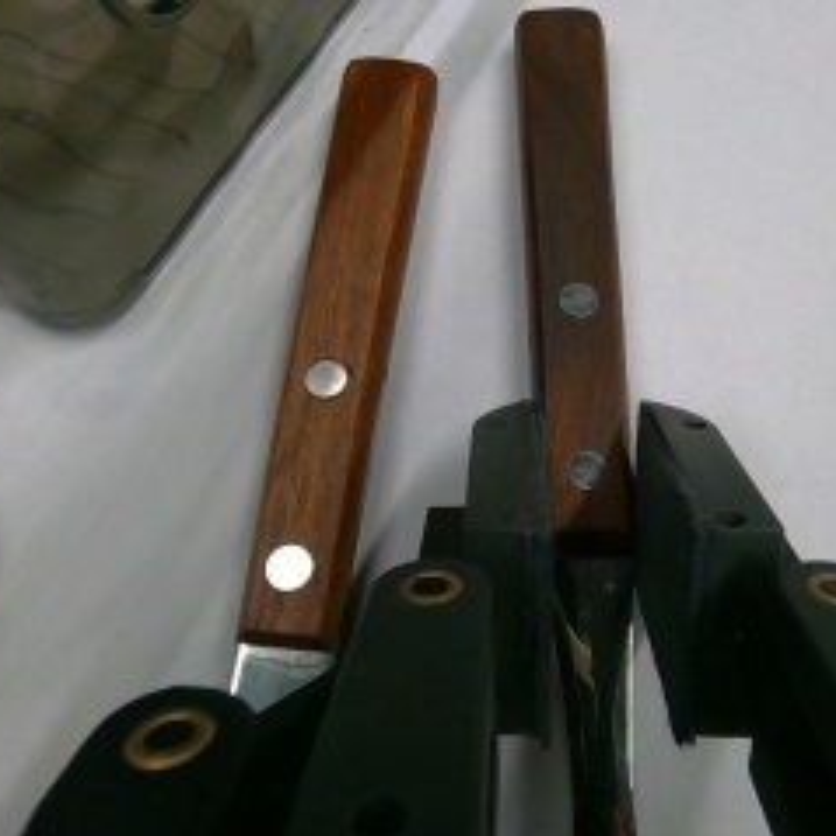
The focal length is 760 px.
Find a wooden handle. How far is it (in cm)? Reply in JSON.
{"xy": [383, 113], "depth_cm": 12.6}
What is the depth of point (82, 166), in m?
0.105
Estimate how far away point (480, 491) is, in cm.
8.1
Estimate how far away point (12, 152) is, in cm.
9.4
